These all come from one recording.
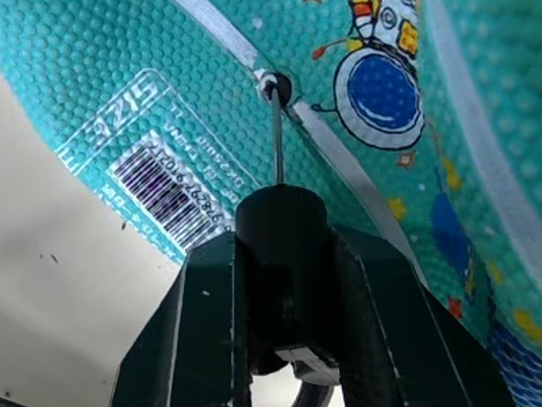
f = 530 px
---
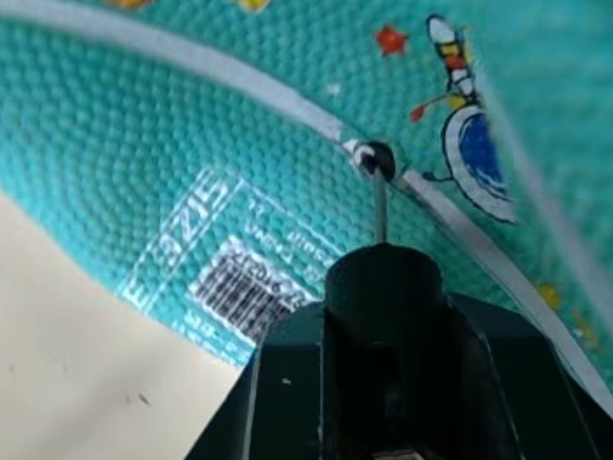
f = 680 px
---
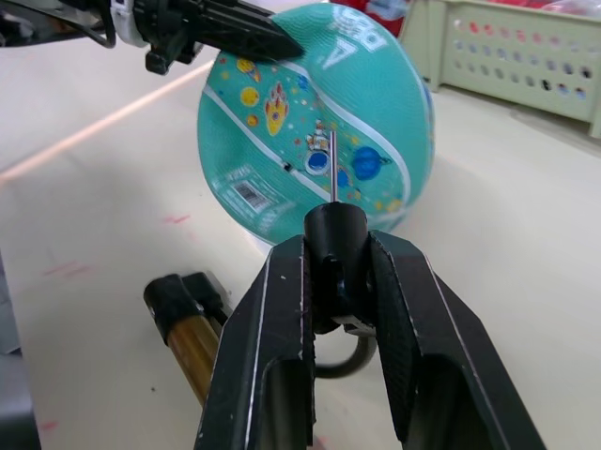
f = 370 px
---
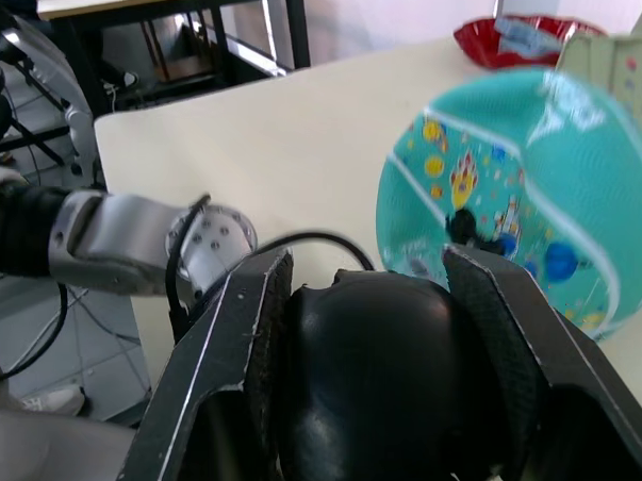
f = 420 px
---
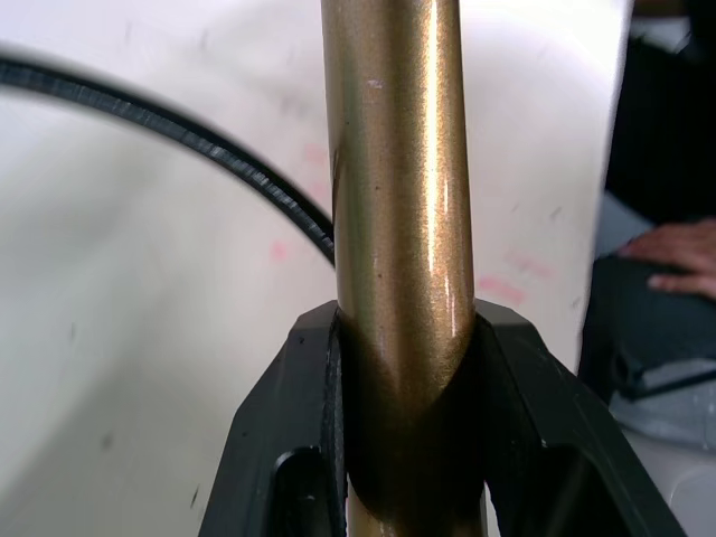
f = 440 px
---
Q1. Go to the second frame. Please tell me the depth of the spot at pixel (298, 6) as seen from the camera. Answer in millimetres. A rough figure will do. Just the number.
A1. 99

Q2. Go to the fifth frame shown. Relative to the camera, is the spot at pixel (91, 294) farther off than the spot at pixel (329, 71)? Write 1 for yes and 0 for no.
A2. 1

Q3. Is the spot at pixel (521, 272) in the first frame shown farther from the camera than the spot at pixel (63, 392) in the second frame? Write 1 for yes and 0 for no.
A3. 0

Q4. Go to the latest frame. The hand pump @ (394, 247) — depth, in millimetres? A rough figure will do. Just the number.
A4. 75

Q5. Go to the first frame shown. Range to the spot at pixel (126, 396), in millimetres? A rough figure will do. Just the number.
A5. 62

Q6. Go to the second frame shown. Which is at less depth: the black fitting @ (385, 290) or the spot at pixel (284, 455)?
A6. spot at pixel (284, 455)

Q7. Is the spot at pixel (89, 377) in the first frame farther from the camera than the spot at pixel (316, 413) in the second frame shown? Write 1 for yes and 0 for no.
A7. 1

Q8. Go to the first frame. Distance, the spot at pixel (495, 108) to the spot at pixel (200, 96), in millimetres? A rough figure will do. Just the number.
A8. 66

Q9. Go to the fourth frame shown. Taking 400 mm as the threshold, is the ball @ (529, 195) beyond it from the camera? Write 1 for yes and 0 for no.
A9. 0

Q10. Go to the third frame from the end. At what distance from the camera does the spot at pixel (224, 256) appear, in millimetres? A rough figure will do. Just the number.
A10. 297

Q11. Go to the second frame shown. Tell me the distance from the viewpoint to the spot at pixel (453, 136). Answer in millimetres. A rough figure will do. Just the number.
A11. 101

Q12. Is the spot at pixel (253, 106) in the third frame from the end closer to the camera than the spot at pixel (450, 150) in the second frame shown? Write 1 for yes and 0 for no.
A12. 0

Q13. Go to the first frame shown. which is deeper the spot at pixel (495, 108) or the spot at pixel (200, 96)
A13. spot at pixel (200, 96)

